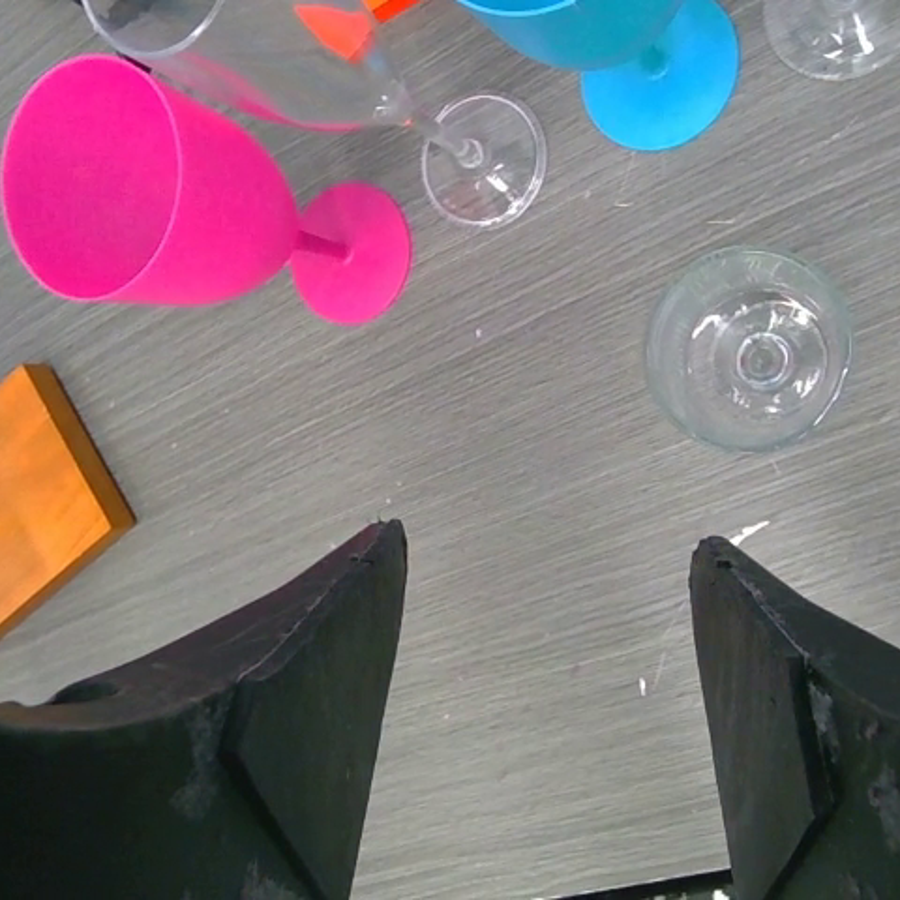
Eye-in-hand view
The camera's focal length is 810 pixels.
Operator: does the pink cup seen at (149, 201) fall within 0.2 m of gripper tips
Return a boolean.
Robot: false
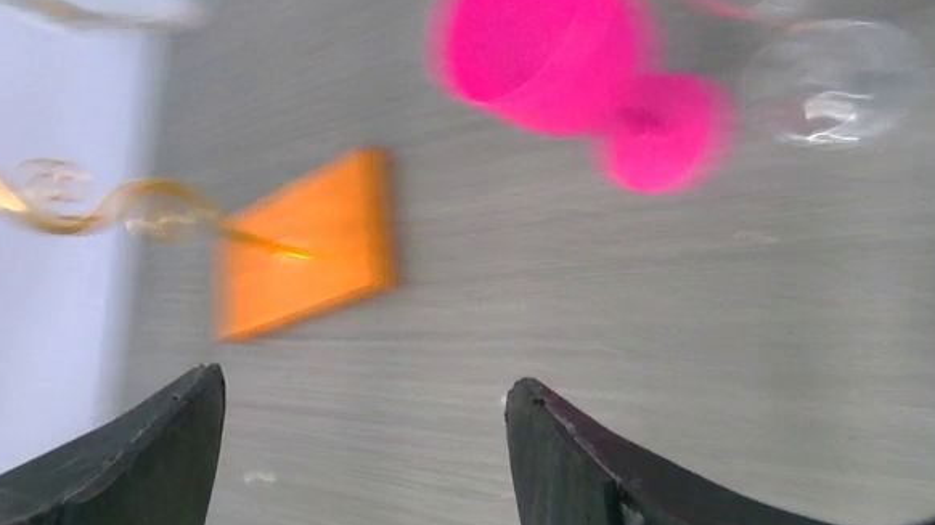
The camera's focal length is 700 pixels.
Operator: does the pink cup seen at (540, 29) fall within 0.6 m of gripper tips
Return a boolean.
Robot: true
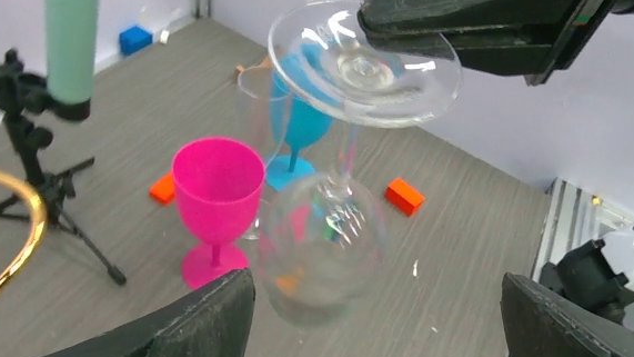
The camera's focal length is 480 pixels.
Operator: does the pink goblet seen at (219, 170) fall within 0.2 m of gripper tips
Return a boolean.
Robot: false
